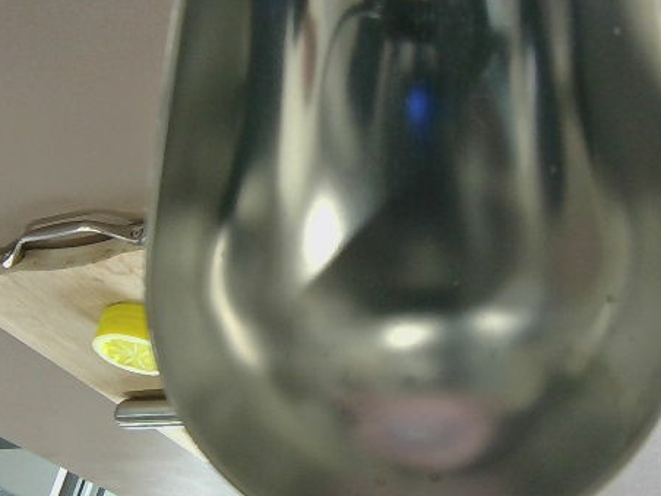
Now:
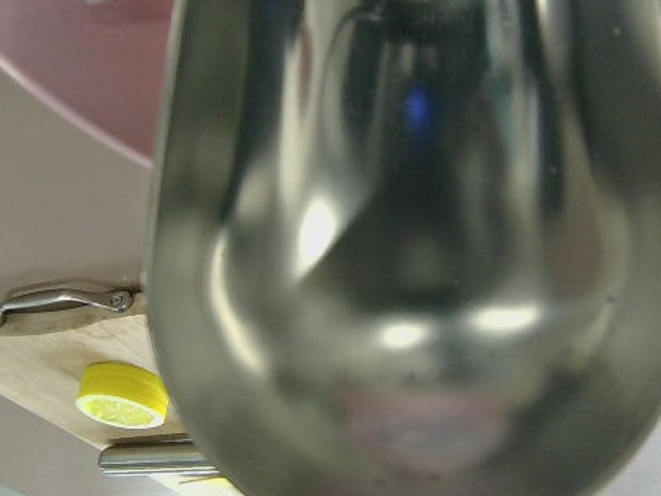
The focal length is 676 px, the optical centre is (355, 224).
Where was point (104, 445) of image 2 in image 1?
[120, 398]
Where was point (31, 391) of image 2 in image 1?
[49, 335]
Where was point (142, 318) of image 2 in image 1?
hidden
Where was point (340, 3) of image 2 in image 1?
moved
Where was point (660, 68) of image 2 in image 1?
moved
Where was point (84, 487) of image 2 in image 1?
[100, 449]
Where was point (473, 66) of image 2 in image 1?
moved
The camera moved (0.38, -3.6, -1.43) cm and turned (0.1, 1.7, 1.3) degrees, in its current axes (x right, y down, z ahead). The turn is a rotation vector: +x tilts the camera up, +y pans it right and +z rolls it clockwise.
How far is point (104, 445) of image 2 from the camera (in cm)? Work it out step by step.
Same point in image 1: (120, 398)
Lens distortion: small
With the camera's turn undone = (120, 398) rotated by (-0.1, -1.7, -1.3) degrees = (101, 407)
Shift in y = 407 − 445 = -38 px
Pixels from centre = 407 − 224 = 183 px
Depth = (focal length × move down − pixels from centre × move ahead) / shift = (676 × (-3.6) − 183 × (-1.43)) / (-38) = (-2433.6 − (-261.69)) / (-38) = -2171.91 / (-38) = 57.2 cm
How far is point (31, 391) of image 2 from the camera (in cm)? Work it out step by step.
Same point in image 1: (49, 335)
Lens distortion: small
With the camera's turn undone = (49, 335) rotated by (-0.1, -1.7, -1.3) degrees = (27, 345)
Shift in y = 345 − 391 = -46 px
Pixels from centre = 345 − 224 = 121 px
Depth = (focal length × move down − pixels from centre × move ahead) / shift = (676 × (-3.6) − 121 × (-1.43)) / (-46) = (-2433.6 − (-173.03)) / (-46) = -2260.57 / (-46) = 49.1 cm
